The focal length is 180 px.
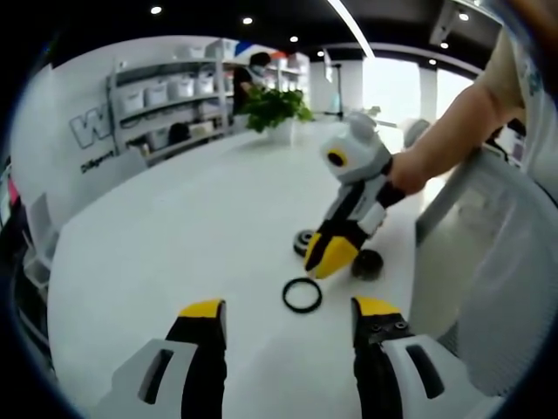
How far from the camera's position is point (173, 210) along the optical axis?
0.394m

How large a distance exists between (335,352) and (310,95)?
5.524 metres

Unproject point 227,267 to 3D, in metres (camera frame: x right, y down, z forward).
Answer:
(-0.081, 0.073, 0.246)

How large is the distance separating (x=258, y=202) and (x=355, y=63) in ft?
18.242

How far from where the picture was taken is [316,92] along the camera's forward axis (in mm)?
4285

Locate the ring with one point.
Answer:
(302, 296)

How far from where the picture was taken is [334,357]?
137mm

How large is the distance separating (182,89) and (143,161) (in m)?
1.318

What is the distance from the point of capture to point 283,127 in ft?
2.704

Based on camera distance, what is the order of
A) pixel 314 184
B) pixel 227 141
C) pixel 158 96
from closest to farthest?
1. pixel 314 184
2. pixel 227 141
3. pixel 158 96

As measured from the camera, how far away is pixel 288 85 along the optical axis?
11.059 ft

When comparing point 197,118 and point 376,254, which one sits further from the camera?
point 197,118

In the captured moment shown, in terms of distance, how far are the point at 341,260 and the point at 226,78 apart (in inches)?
116.34

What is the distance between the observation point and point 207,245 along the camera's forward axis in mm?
286

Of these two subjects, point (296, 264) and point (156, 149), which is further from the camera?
point (156, 149)

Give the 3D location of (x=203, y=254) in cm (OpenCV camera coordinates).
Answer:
(-12.9, 6.1, 26.9)

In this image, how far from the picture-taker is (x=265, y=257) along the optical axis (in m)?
0.259

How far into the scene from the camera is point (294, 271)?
23.4 cm
